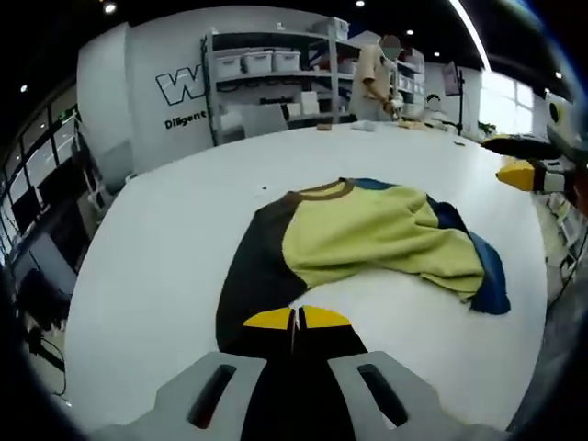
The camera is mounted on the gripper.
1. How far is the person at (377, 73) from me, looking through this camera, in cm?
around 110.5 centimetres
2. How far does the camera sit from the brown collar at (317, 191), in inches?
around 14.5 inches
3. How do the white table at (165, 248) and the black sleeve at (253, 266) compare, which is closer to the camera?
the black sleeve
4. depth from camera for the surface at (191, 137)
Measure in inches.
around 78.3 inches
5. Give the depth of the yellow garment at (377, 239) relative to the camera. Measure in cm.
around 23.6 centimetres
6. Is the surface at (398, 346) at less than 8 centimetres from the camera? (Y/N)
N
